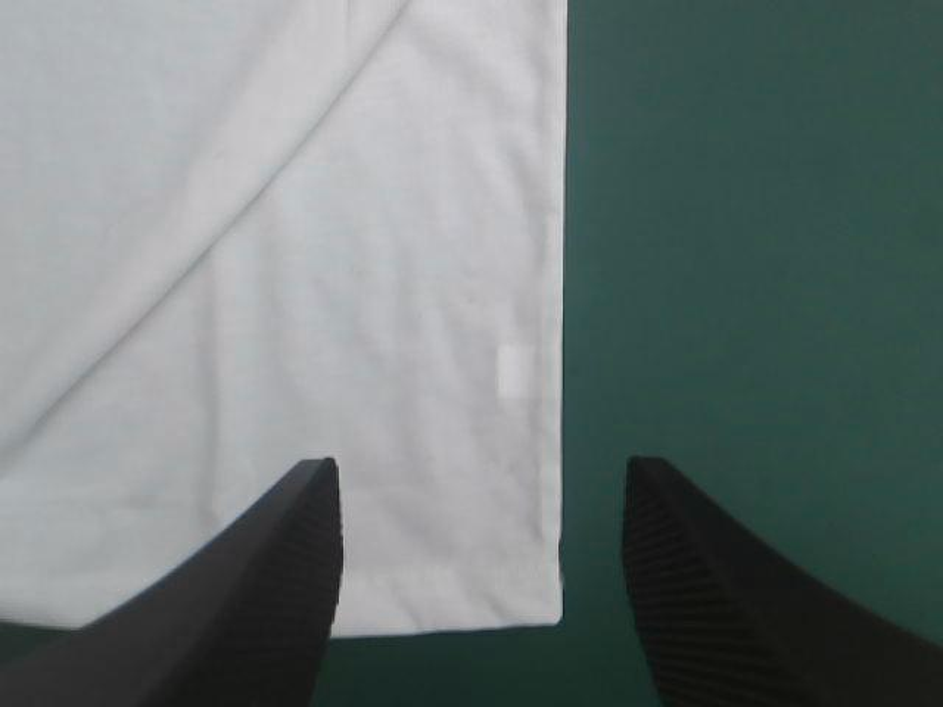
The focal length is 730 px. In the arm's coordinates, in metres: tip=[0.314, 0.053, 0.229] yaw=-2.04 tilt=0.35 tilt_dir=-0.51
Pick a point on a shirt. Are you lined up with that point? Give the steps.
Shirt: pixel (295, 220)
Where the gripper would land: (467, 398)
Gap right in the image ≈ -0.064 m
Gap up in the image ≈ 0.064 m
Image right, in the arm's axes = (cos(yaw), sin(yaw)) = (cos(-2.04), sin(-2.04)) = (-0.452, -0.892)
Image up, in the arm's axes = (-sin(yaw), cos(yaw)) = (0.892, -0.452)
Move = gap right · image right + gap up · image up = -0.064 · (-0.452, -0.892) + 0.064 · (0.892, -0.452) = (0.086, 0.028) m
Goal = tip + move = (0.314, 0.053) + (0.086, 0.028) = (0.400, 0.081) m
Length of the move = √(0.086² + 0.028²) = 0.090 m
Lined up (within 0.02 m)? 0.090 ≥ 0.02, so no
